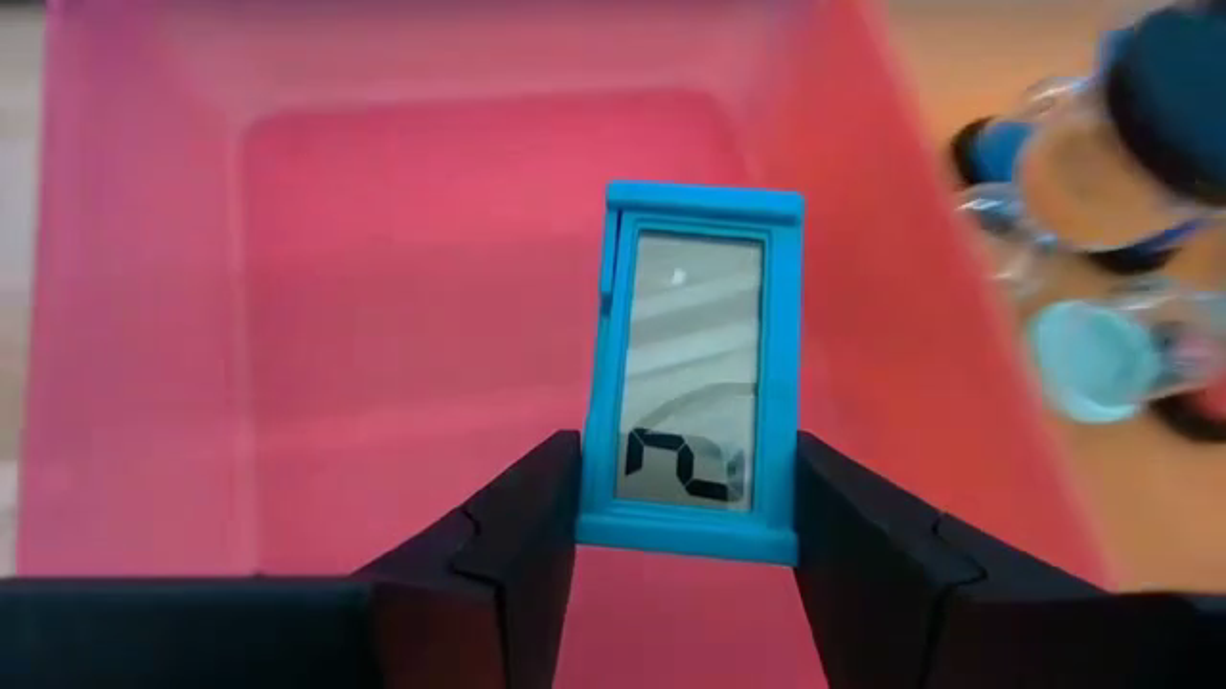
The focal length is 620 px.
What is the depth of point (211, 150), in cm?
17.6
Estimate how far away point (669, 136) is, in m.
0.218
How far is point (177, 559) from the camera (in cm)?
13.8
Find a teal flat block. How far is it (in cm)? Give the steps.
Position in the image: (694, 374)
Edges: (685, 553), (716, 188)
Size in pixels = √((716 - 685)² + (553 - 188)²) = 366 px
Real size ≈ 5.9 cm
Distance = focal length · real size / size in pixels = 620 · 5.9 / 366 = 10.0 cm
